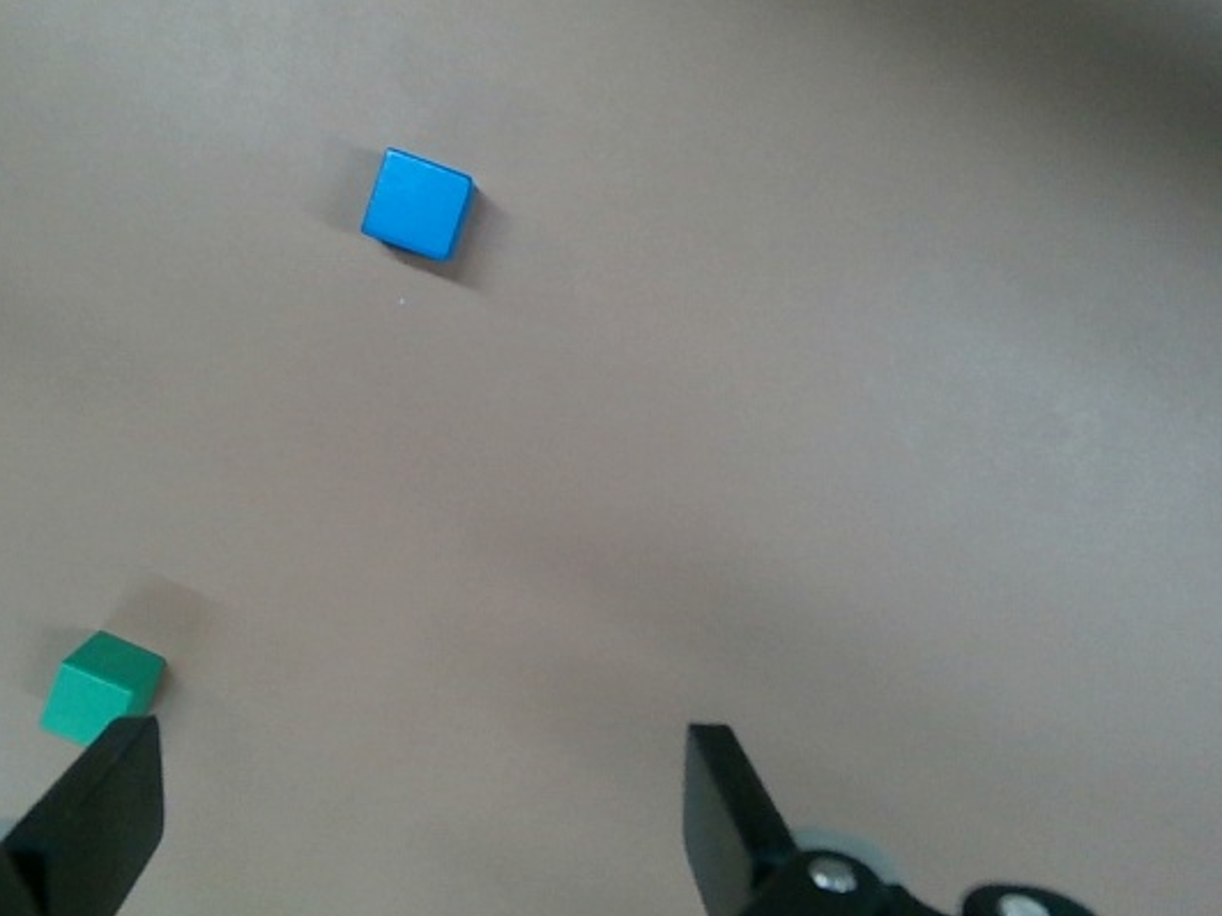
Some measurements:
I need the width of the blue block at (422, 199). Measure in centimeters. 5.3cm
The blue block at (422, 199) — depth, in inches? 19.3in
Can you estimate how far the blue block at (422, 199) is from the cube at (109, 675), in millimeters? 341mm
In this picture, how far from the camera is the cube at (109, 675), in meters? 0.538m
